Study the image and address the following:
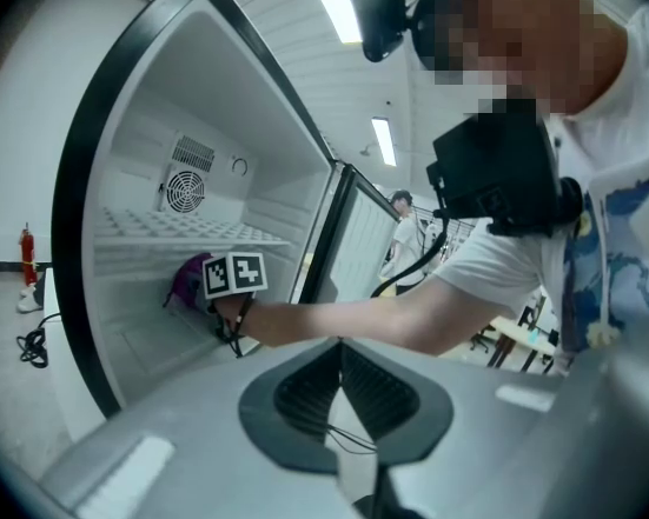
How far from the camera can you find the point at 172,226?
187mm

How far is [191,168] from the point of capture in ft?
0.880

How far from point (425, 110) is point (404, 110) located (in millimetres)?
280

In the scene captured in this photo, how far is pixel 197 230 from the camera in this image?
0.213 meters

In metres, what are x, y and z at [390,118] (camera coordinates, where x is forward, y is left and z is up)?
(1.878, -0.855, 1.890)

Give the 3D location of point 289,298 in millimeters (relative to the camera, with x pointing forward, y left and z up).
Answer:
(404, 82, -90)

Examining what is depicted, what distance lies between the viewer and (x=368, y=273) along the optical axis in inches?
23.56

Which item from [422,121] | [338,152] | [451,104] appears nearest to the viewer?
[451,104]

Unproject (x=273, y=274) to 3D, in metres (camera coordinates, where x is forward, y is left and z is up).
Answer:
(0.402, 0.116, -0.035)

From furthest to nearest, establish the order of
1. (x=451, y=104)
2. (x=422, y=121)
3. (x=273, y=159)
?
(x=422, y=121) > (x=451, y=104) > (x=273, y=159)

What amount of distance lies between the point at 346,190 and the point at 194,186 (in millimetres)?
298

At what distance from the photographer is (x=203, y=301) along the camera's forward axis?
26.8 cm

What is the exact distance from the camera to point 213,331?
0.302 m

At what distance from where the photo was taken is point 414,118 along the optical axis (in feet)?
5.500

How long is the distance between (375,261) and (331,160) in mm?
384

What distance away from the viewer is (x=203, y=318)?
0.317m

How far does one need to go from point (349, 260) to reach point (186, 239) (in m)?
0.367

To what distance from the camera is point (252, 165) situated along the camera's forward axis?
395 millimetres

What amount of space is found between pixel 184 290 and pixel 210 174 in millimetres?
243

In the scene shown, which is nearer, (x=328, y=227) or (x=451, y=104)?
(x=328, y=227)

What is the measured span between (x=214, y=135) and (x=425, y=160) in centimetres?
327.7

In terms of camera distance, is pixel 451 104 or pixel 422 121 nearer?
pixel 451 104
